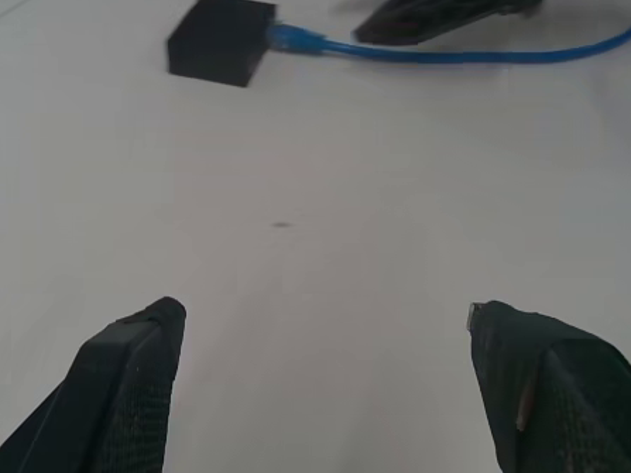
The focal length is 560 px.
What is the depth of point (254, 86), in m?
0.280
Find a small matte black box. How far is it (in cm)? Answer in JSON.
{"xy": [218, 45], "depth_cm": 28.1}
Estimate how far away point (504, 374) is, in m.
0.084
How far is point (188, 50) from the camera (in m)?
0.280
